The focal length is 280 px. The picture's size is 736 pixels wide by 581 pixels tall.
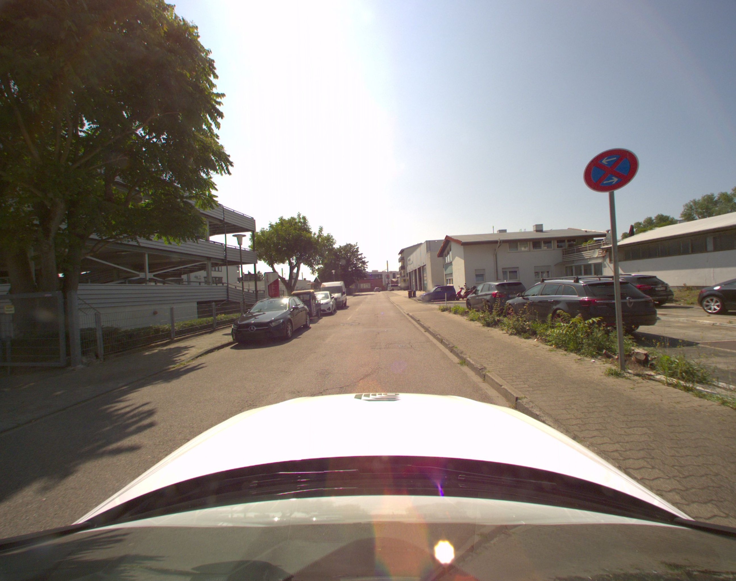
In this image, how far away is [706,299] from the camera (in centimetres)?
966

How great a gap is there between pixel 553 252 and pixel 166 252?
1252 inches

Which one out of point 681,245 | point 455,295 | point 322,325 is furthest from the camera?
point 455,295

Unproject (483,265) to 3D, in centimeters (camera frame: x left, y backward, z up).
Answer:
(-1082, -2703, 229)

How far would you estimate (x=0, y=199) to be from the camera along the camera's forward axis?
6506 mm

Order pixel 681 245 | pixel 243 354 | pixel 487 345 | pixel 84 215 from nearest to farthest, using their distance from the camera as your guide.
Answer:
pixel 487 345 → pixel 243 354 → pixel 84 215 → pixel 681 245

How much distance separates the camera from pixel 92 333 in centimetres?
719

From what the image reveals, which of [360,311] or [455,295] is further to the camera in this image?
[455,295]

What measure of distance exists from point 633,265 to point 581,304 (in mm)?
18841

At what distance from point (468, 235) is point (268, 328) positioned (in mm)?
27045

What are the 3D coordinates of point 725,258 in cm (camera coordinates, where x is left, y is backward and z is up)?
(-1856, -1450, 160)

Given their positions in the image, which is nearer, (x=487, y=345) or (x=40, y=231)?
(x=487, y=345)

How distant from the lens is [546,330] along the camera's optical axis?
19.9ft

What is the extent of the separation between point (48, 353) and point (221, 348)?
3.96m

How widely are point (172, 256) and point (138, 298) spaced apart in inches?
131

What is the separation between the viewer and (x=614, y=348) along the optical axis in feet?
14.9

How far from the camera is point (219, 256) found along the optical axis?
20.9m

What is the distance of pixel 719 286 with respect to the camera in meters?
9.35

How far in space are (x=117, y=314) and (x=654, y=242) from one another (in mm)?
31907

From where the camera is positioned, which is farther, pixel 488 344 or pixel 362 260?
pixel 362 260

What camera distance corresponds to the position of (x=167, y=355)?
721cm

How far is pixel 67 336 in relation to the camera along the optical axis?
702cm

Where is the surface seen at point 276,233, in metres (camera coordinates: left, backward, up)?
(9.60, -27.29, 5.44)
